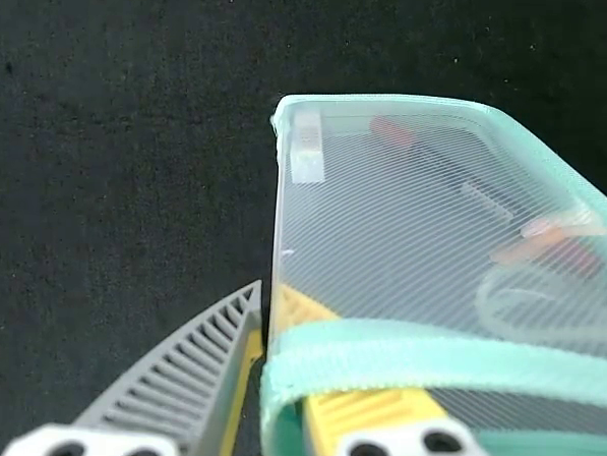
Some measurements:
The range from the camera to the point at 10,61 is 31.8 cm.
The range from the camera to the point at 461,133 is 24.8 cm.
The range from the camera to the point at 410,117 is 25.9 cm.
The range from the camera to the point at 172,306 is 29.8 cm.
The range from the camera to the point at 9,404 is 30.7 cm.
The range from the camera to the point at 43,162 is 31.1 cm.
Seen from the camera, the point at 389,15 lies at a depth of 28.9 cm.
